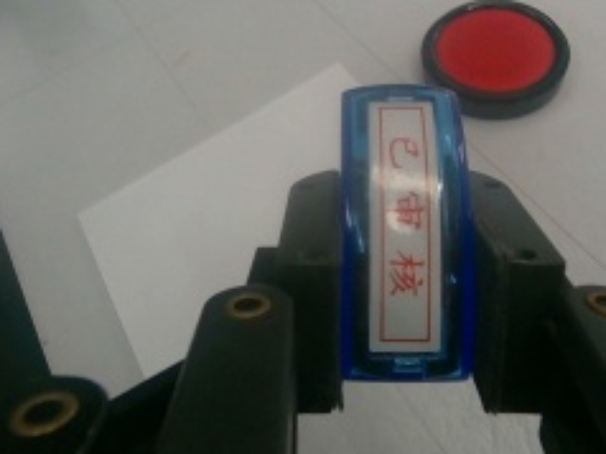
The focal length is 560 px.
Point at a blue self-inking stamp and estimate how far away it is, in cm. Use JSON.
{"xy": [408, 223], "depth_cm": 9.1}
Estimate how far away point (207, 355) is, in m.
0.062
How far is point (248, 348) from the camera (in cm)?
6.3
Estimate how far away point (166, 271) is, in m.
0.237
